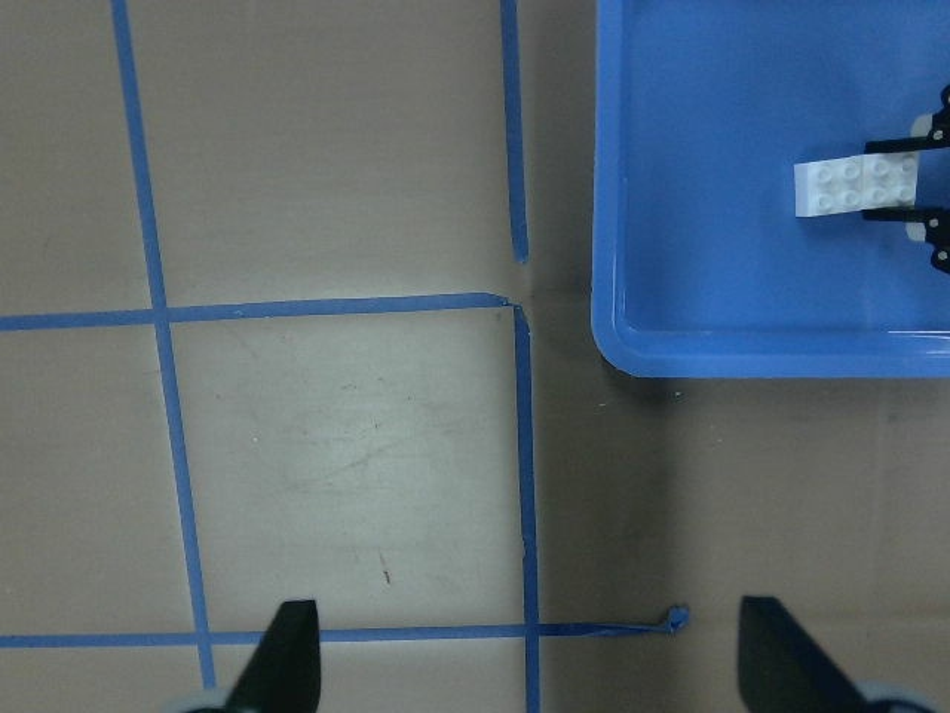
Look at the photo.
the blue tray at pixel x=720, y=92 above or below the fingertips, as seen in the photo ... above
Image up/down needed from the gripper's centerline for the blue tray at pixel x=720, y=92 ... up
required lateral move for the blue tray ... right
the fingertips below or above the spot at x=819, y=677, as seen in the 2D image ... above
